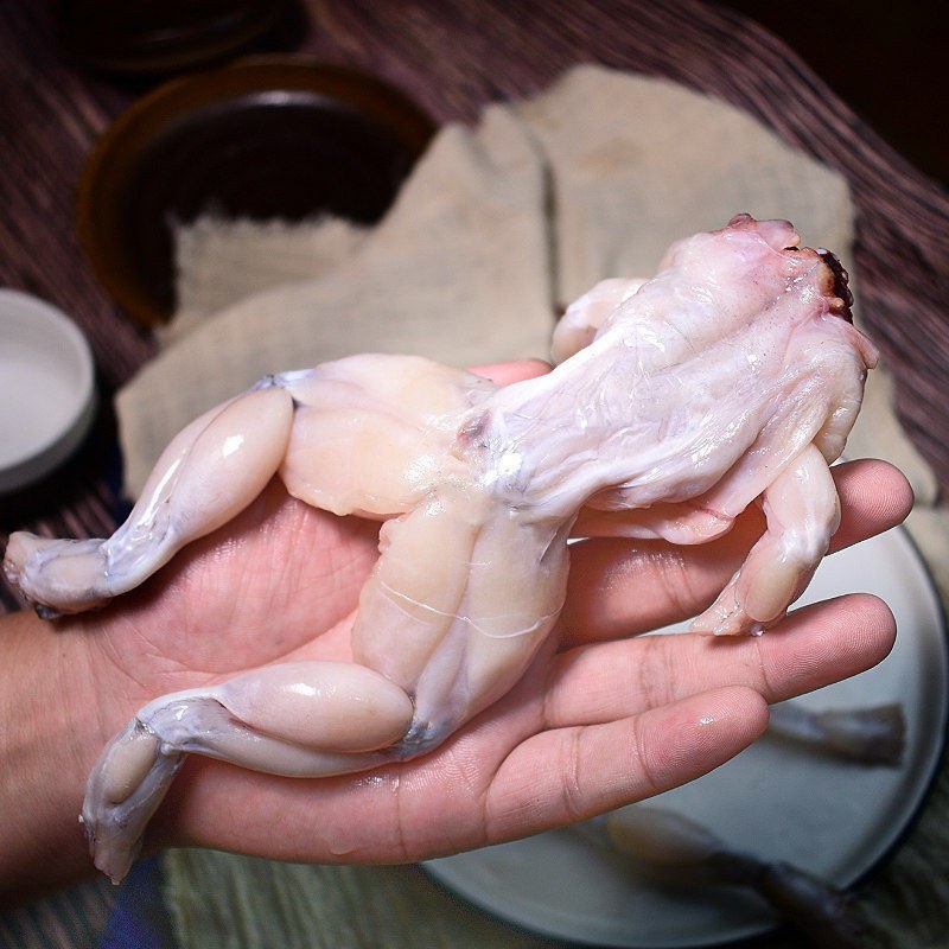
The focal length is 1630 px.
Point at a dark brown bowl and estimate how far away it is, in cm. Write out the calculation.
Position in the image: (239, 164)
Opposite edges: (78, 224), (409, 100)
Apparent size = sqrt((409 - 78)^2 + (224 - 100)^2) = 353 px
Real size: about 13.0 cm
Distance = focal length * real size / apparent size = 1630 * 13.0 / 353 = 60.0 cm
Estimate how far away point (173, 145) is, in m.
0.594
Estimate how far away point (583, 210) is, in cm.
57.5
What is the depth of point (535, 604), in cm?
40.3
